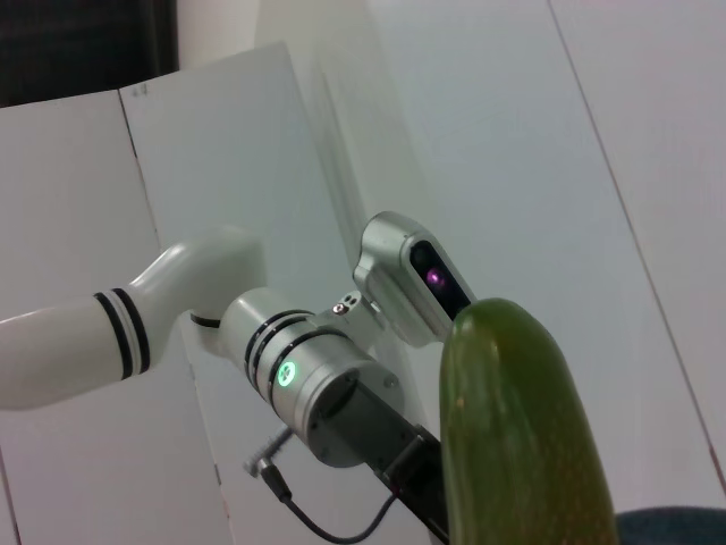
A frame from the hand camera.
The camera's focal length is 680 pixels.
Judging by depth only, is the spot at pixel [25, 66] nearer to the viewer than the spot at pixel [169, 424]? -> Nope.
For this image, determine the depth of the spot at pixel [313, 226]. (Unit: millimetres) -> The spot at pixel [313, 226] sits 1180 millimeters from the camera.
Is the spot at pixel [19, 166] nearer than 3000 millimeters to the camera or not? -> Yep.
